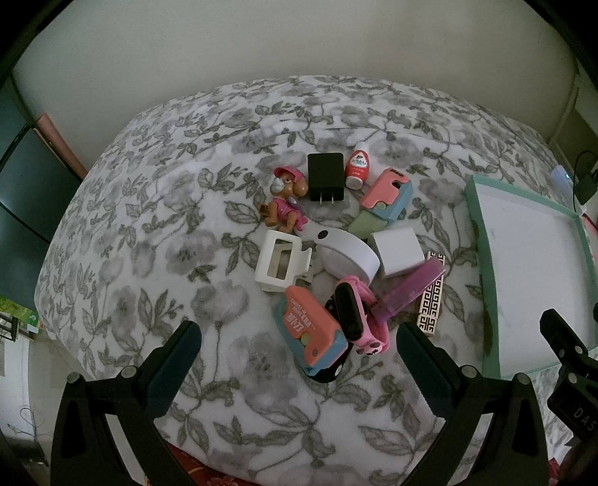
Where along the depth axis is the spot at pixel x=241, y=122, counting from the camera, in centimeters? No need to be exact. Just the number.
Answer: 35
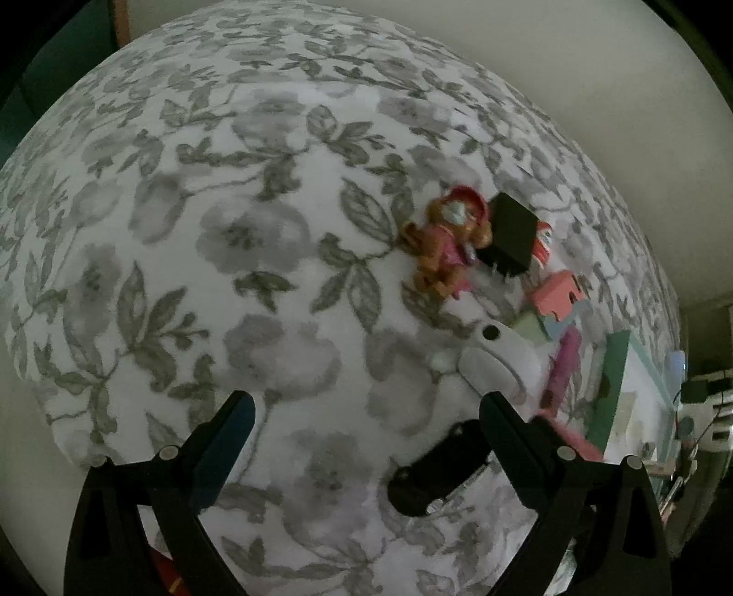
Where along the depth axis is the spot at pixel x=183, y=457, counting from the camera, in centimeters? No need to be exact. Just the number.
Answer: 6
